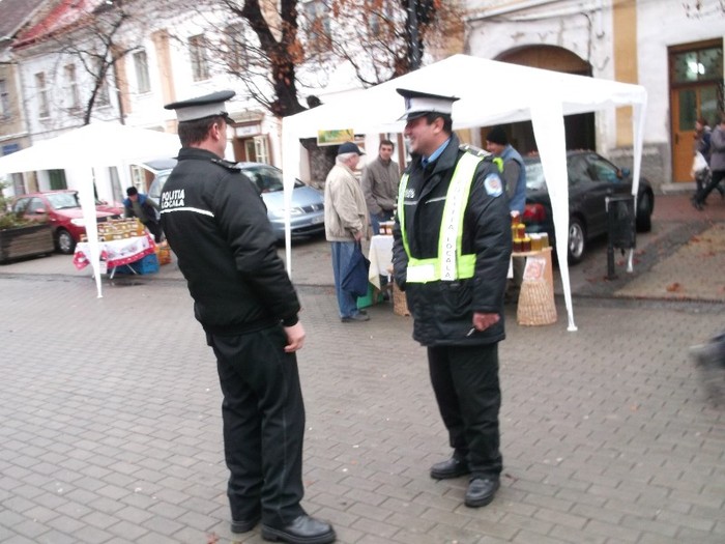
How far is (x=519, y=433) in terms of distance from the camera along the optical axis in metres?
4.59

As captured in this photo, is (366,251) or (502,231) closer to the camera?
(502,231)

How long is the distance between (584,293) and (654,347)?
2.23 m

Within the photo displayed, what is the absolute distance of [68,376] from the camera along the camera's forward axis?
695 centimetres

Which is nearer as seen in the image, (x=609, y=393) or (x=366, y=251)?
(x=609, y=393)

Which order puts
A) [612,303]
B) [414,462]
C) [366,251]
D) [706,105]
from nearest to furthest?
[414,462] < [612,303] < [366,251] < [706,105]

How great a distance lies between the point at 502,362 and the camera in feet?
20.1

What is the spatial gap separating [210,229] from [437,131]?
1242 mm

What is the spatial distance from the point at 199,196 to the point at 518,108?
4.72 m

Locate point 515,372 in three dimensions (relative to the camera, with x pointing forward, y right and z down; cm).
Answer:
(582, 122, 80)

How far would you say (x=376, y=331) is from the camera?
7625 mm

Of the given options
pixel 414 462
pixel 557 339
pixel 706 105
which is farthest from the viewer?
pixel 706 105

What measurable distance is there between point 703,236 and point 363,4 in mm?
6979

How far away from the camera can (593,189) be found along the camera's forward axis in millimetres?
10609

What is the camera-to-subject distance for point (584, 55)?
17109 mm

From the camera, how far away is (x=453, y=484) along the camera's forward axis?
156 inches

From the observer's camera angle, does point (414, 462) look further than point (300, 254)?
No

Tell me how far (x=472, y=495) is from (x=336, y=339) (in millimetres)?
3921

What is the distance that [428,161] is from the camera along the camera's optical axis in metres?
3.65

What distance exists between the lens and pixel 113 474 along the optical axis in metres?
4.53

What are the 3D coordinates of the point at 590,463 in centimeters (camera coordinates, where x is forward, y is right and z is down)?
(407, 128, 107)

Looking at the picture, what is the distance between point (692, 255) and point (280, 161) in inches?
656

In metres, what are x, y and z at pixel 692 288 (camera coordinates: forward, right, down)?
(8.06, 3.65, 0.18)
